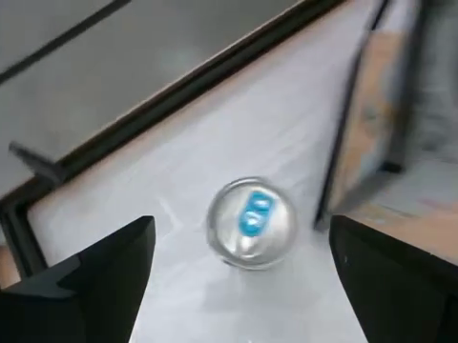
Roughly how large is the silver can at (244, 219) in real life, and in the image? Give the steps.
Physical size: about 5.3 cm
Edges: (217, 194), (284, 254)
Size in pixels = sqrt((284 - 217)^2 + (254 - 194)^2) = 90 px
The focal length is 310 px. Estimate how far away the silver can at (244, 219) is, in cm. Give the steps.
Depth = focal length * physical size / size in pixels = 310 * 5.3 / 90 = 18.3 cm
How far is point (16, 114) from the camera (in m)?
1.454
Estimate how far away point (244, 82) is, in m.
0.356
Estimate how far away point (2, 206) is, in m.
0.342
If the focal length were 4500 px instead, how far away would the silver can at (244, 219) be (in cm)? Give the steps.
Depth = focal length * physical size / size in pixels = 4500 * 5.3 / 90 = 265.0 cm
